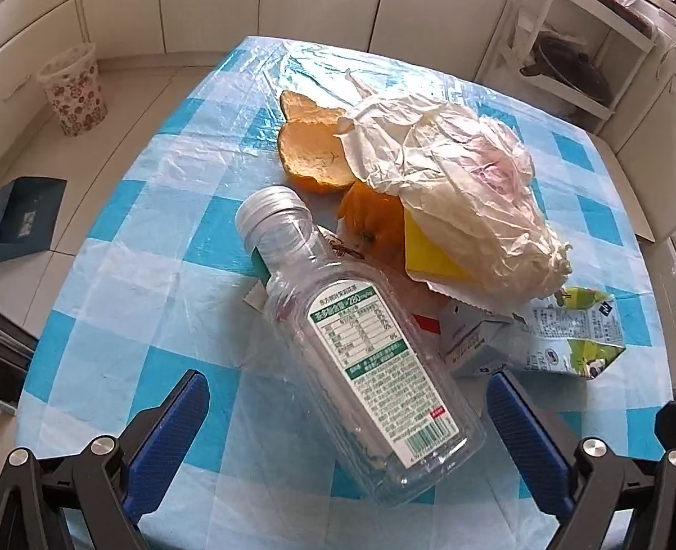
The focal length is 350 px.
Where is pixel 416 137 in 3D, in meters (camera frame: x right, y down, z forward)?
(0.042, -0.075, 0.175)

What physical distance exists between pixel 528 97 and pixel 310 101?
0.868 m

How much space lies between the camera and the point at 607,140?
2.486ft

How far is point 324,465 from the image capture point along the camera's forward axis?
16.2 centimetres

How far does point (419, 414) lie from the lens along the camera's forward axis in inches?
5.05

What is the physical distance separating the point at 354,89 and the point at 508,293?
278 millimetres

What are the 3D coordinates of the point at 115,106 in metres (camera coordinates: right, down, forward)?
(-0.768, -0.578, 0.907)

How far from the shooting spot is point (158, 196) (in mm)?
230

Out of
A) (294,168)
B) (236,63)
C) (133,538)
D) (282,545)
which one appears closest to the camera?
(133,538)

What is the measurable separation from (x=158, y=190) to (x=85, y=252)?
7.3 cm

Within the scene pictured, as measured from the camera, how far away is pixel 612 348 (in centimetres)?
17.6

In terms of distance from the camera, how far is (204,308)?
0.195m

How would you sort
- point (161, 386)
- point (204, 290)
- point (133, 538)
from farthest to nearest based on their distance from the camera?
point (204, 290)
point (161, 386)
point (133, 538)

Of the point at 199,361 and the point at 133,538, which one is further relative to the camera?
the point at 199,361

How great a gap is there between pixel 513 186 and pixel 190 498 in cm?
23.4

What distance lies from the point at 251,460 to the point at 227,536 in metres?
0.046

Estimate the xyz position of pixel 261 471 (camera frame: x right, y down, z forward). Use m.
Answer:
(-0.040, 0.101, 0.155)

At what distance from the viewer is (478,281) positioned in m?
0.155

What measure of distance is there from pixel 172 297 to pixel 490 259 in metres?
0.179

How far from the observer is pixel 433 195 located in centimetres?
15.2

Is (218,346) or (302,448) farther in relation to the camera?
(218,346)

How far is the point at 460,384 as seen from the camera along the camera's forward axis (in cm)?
19.4

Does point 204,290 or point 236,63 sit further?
point 236,63
